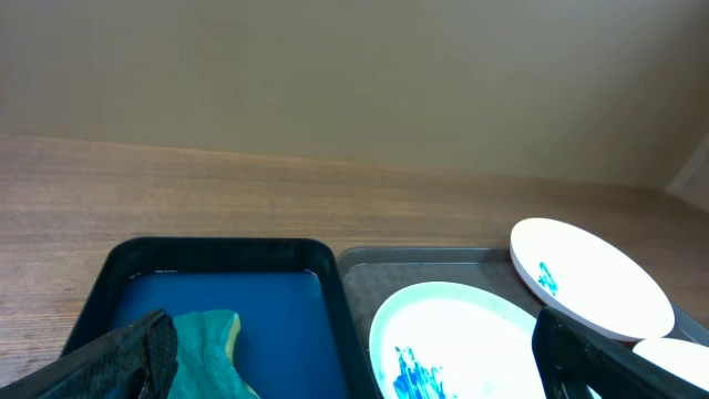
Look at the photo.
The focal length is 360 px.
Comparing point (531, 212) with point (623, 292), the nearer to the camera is point (623, 292).
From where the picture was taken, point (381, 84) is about 59.4 cm away.
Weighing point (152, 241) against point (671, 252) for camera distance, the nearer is point (152, 241).
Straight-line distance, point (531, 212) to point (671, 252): 23.4 cm.
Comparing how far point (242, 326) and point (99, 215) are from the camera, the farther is point (99, 215).
